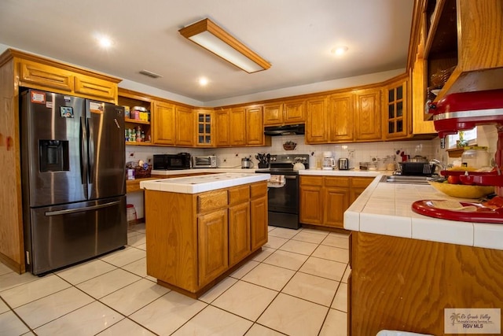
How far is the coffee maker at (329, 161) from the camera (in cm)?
396.1
